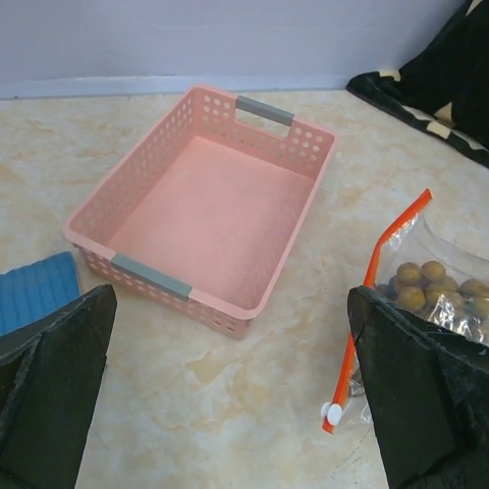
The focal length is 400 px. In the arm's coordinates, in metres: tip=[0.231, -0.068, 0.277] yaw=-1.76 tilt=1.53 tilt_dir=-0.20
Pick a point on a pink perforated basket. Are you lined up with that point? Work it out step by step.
Pink perforated basket: pixel (192, 223)
Going straight down, the gripper lands at: (207, 446)
Gap right in the picture ≈ -0.030 m
Gap up in the picture ≈ 0.252 m
Picture right, in the arm's axes = (cos(yaw), sin(yaw)) = (cos(-1.76), sin(-1.76)) = (-0.188, -0.982)
Picture up, in the arm's axes = (-sin(yaw), cos(yaw)) = (0.982, -0.188)
Move = gap right * picture right + gap up * picture up = -0.030 * (-0.188, -0.982) + 0.252 * (0.982, -0.188) = (0.253, -0.018) m
Target = tip + move = (0.231, -0.068) + (0.253, -0.018) = (0.484, -0.086) m
Distance to move = sqrt(0.253^2 + (-0.018)^2) = 0.254 m
Lined up (within 0.02 m)? 0.254 >= 0.02, so no
